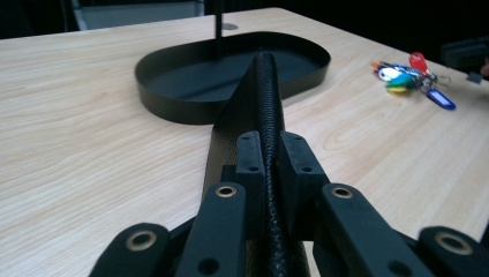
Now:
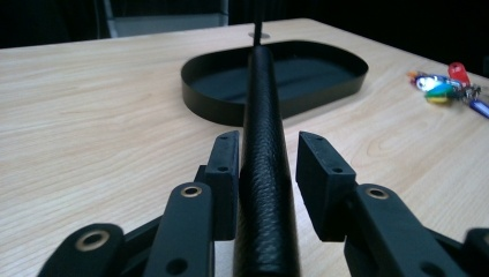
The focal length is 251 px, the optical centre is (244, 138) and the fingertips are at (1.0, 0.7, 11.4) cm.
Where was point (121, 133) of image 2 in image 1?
[70, 136]
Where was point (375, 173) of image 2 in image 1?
[328, 167]
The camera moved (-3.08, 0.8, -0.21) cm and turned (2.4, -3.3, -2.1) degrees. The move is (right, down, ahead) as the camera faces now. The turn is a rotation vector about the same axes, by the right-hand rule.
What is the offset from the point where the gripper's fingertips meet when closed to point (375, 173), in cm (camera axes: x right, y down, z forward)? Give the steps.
Match in image 1: (328, 167)
Lens distortion: small
With the camera's turn undone = (328, 167) rotated by (-2.4, 3.3, 2.1) degrees = (344, 182)
Shift in x = 344 - 375 = -31 px
Pixels from centre = 344 - 244 = 100 px
Depth = (focal length * move right - pixels from centre * move ahead) / shift = (251 * (-3.08) - 100 * (-0.21)) / (-31) = (-773.08 - (-21)) / (-31) = -752.08 / (-31) = 24.3 cm
Right of the camera = (x - centre x) * depth / focal length = (375 - 244) * 24.3 / 251 = 12.7 cm
Down from the camera = (y - centre y) * depth / focal length = (173 - 138) * 24.3 / 251 = 3.4 cm
Offset = (right, down, depth) - fingertips = (12.7, 3.4, 24.3) - (1.0, 0.7, 11.4) = (11.7, 2.7, 12.9) cm
If I closed now, would that point be between the fingertips? no
